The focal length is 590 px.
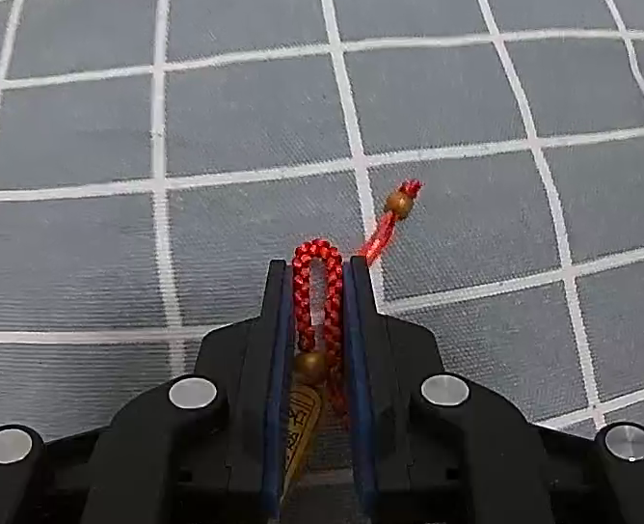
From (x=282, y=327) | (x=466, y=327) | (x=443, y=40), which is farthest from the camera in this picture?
(x=443, y=40)

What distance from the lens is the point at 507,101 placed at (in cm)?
15.8

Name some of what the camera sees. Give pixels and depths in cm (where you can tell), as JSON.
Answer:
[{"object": "grey checked bedsheet", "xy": [89, 47], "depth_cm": 15.5}, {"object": "red braided cord bracelet", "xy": [320, 293]}]

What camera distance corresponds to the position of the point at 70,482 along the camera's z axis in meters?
0.068

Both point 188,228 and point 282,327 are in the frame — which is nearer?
point 282,327

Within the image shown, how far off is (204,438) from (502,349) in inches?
3.38

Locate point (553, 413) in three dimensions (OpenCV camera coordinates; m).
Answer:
(0.056, 0.039, 0.135)

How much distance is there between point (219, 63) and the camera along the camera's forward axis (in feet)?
0.510

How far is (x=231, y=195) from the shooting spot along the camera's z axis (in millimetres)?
144

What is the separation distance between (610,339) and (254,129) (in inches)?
4.25

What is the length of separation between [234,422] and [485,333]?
0.261 ft

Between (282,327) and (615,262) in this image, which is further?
(615,262)

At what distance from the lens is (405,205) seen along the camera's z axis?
0.474 ft

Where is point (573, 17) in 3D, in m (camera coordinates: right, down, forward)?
(0.084, -0.077, 0.170)

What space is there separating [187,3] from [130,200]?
65 mm

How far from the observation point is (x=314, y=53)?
15.8 centimetres

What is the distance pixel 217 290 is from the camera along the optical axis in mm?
138

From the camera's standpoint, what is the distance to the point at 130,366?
0.131 m
